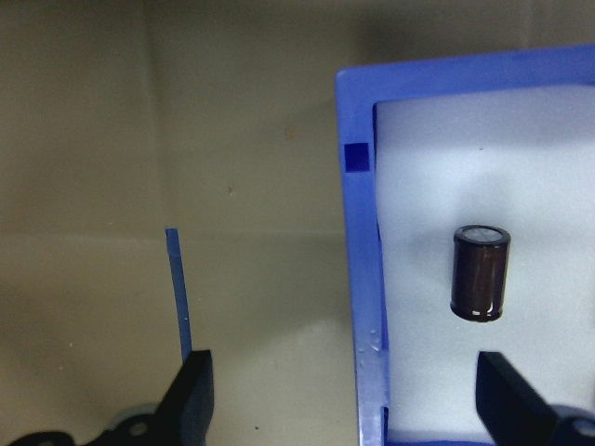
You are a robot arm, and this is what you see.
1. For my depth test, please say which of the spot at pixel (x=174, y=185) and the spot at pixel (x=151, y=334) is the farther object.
The spot at pixel (x=151, y=334).
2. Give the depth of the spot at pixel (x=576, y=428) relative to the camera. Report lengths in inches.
~3.9 inches.
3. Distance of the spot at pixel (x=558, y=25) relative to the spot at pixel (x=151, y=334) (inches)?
~13.3 inches.
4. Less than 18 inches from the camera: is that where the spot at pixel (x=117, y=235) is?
Yes.
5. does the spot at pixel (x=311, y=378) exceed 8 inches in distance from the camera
Yes.
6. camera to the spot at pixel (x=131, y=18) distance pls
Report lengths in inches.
~10.0 inches.
